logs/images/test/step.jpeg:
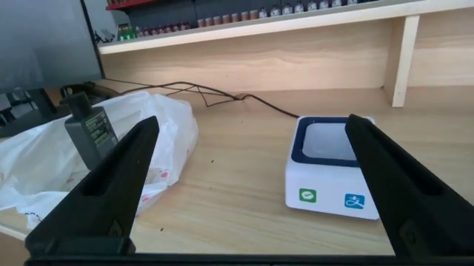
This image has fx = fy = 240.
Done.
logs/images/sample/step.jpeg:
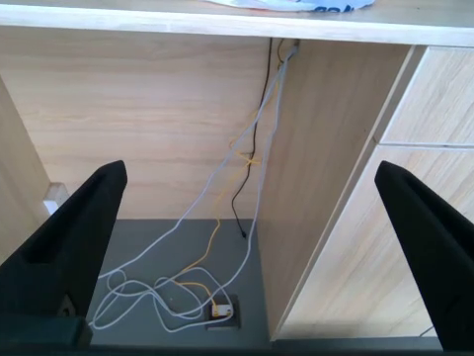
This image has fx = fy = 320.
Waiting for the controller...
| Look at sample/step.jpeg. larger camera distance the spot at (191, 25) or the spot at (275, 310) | the spot at (275, 310) |
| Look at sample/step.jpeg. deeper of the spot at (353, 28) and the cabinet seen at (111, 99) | the cabinet seen at (111, 99) |
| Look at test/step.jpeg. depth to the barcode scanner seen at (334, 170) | 25 centimeters |
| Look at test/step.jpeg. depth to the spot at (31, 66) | 66 centimeters |
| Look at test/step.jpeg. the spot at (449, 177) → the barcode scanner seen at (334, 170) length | 17 centimeters |
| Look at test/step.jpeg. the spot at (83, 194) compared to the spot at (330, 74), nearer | the spot at (83, 194) |
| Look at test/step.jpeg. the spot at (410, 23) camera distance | 39 centimeters |
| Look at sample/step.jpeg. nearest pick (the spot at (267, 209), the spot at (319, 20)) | the spot at (319, 20) |
